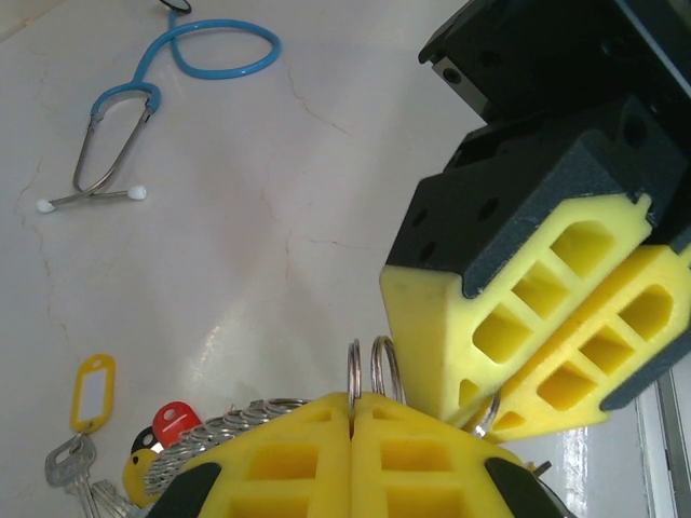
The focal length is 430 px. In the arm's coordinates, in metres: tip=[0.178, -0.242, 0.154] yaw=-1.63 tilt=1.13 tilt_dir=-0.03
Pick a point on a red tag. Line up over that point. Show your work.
Red tag: pixel (176, 418)
Where the gripper would land: (372, 514)
Gap right in the picture ≈ -0.103 m
Gap up in the picture ≈ 0.044 m
Picture right, in the arm's axes = (cos(yaw), sin(yaw)) = (cos(-1.63), sin(-1.63)) = (-0.059, -0.998)
Picture up, in the arm's axes = (-sin(yaw), cos(yaw)) = (0.998, -0.059)
Move = gap right · picture right + gap up · picture up = -0.103 · (-0.059, -0.998) + 0.044 · (0.998, -0.059) = (0.050, 0.100) m
Goal = tip + move = (0.178, -0.242) + (0.050, 0.100) = (0.228, -0.142) m
Distance to move = √(0.050² + 0.100²) = 0.112 m
Already lined up (within 0.02 m)? 0.112 ≥ 0.02, so no
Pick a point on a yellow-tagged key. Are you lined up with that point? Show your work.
Yellow-tagged key: pixel (92, 404)
Where the gripper would land: (372, 514)
Gap right in the picture ≈ -0.159 m
Gap up in the picture ≈ 0.056 m
Picture right, in the arm's axes = (cos(yaw), sin(yaw)) = (cos(-1.63), sin(-1.63)) = (-0.059, -0.998)
Picture up, in the arm's axes = (-sin(yaw), cos(yaw)) = (0.998, -0.059)
Move = gap right · picture right + gap up · picture up = -0.159 · (-0.059, -0.998) + 0.056 · (0.998, -0.059) = (0.065, 0.155) m
Goal = tip + move = (0.178, -0.242) + (0.065, 0.155) = (0.243, -0.087) m
Distance to move = √(0.065² + 0.155²) = 0.168 m
Lined up (within 0.02 m)? 0.168 ≥ 0.02, so no
